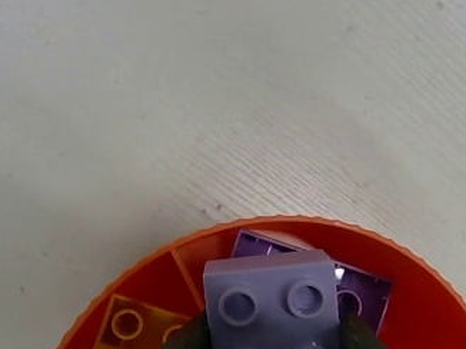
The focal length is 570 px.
Input: how far sideways is the purple brick near 272,303 from the tool tip
[m] Just the number. Count right as positive.
Output: -0.001
